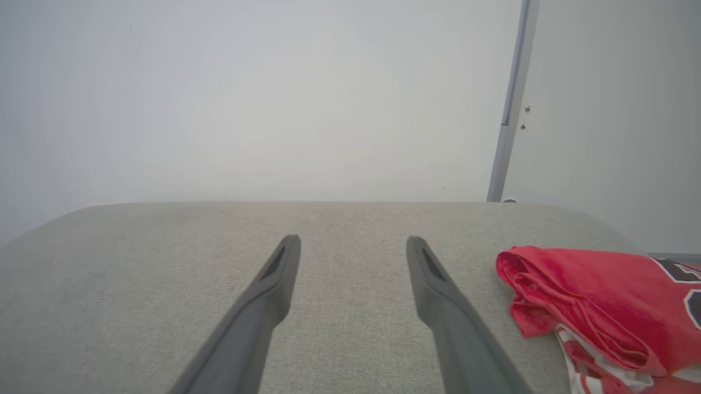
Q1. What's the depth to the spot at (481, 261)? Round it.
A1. 0.32 metres

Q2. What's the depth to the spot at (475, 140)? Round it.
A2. 0.59 metres

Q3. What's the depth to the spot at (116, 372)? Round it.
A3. 0.23 metres

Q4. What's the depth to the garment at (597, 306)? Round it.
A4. 0.21 metres

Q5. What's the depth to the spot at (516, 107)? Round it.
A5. 0.56 metres

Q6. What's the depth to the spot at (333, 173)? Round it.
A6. 0.66 metres

